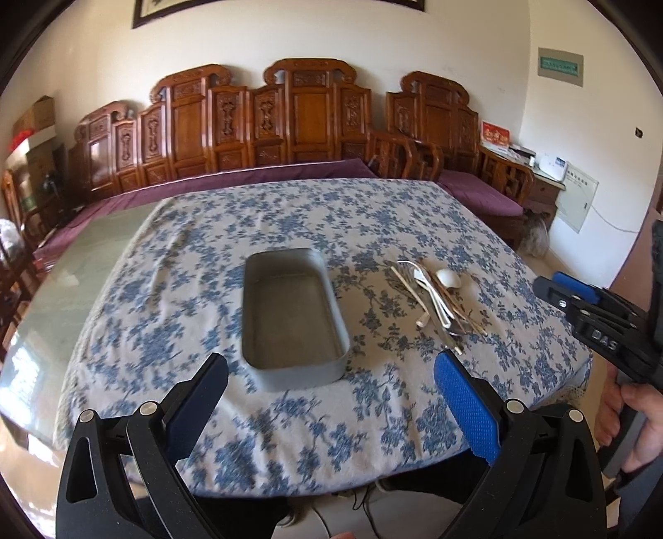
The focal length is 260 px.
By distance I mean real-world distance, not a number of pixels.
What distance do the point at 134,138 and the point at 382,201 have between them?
5.041ft

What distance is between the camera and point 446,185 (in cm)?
108.7

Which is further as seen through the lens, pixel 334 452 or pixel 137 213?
pixel 137 213

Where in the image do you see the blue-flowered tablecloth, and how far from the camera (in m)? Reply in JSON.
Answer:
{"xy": [290, 216], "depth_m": 0.600}

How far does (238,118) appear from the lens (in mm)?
1136

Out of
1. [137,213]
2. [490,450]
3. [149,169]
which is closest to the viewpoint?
[490,450]

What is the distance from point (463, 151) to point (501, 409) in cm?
183.3

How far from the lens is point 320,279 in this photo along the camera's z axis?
0.42 metres

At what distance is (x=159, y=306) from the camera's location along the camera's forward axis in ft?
1.20

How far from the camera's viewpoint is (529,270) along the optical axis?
0.49 metres

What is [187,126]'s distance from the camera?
108.7 centimetres

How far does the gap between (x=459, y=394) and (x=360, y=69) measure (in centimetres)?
166.6

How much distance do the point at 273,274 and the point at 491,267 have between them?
0.46m

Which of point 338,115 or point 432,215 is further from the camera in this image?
point 338,115

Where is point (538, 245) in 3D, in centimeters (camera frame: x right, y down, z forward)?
(152.9, -27.2, 141.0)

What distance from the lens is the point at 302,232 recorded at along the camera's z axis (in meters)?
0.54

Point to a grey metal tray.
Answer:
[341, 332]

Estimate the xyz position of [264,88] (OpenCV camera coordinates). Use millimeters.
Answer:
(-372, -1075, 1083)

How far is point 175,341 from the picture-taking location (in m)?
0.32
